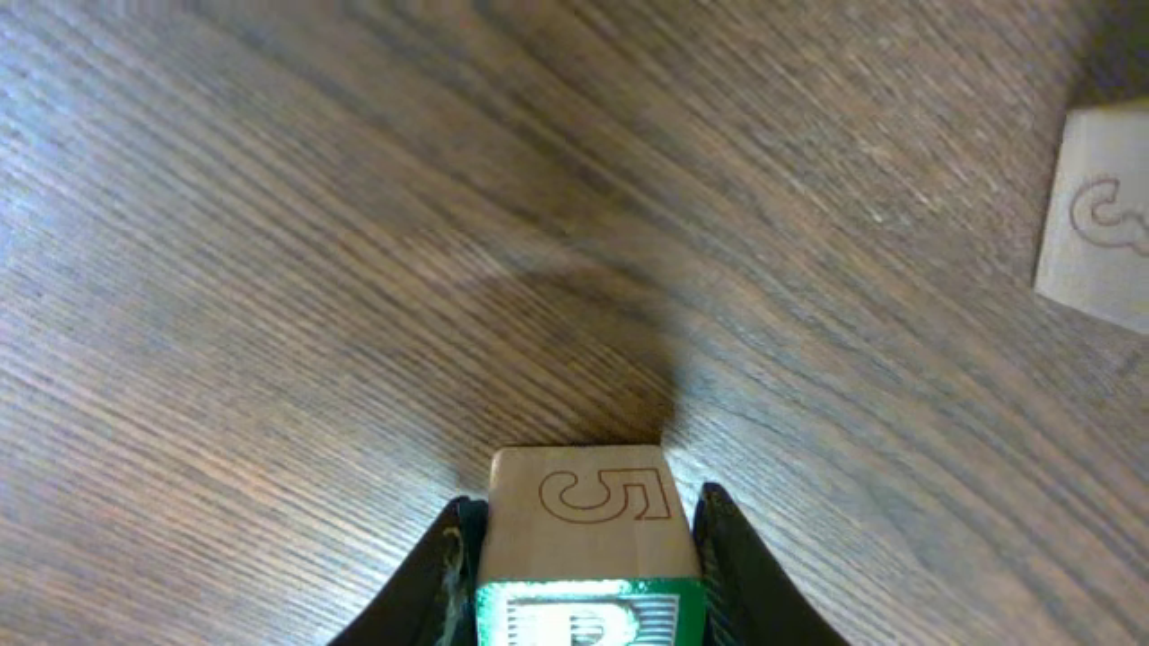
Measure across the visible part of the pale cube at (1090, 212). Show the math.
Real size ≈ 3.1 cm
Edges: (1090, 108), (1090, 314)
Apparent size = 314 − 108 = 206 px
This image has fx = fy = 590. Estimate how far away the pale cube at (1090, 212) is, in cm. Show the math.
Distance = focal length × real size ÷ apparent size = 590 × 3.1 ÷ 206 = 8.9 cm
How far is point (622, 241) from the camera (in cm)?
9.1
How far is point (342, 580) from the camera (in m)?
0.110
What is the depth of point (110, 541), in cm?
10.1
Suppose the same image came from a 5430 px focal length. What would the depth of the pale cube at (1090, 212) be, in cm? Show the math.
Distance = focal length × real size ÷ apparent size = 5430 × 3.1 ÷ 206 = 81.7 cm
